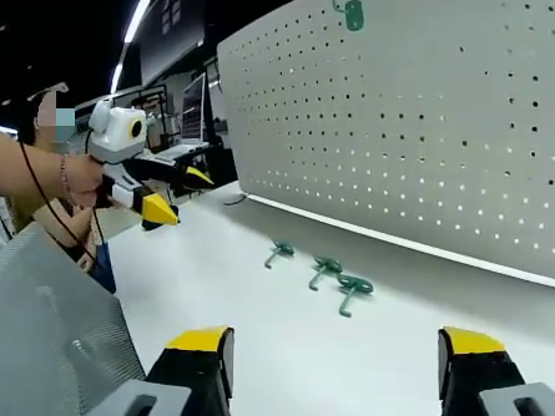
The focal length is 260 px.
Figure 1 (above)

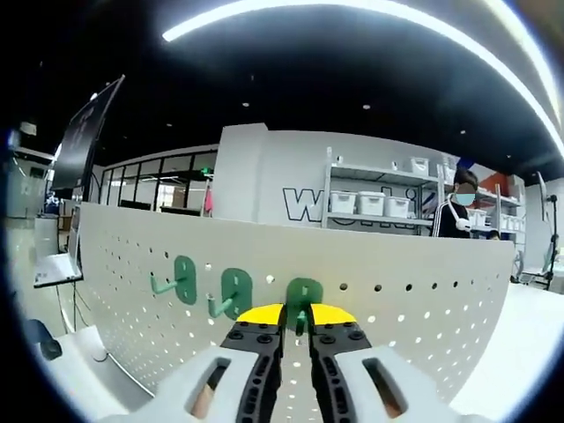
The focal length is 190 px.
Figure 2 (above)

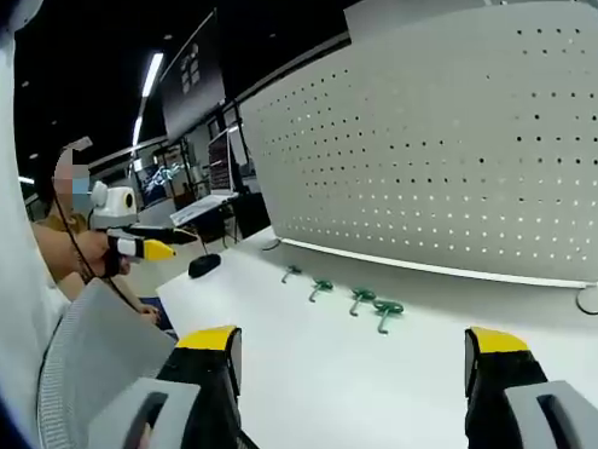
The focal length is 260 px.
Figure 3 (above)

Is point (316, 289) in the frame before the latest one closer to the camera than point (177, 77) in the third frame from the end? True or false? True
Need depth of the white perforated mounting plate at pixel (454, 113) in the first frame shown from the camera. 0.217 m
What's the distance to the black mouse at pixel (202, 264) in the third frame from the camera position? 0.630 m
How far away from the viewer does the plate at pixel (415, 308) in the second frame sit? 0.110 m
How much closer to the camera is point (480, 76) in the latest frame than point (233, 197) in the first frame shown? 0.451 m
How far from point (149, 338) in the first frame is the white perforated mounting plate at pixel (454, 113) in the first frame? 0.429 m
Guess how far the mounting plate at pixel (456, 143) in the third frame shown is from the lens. 0.264 m
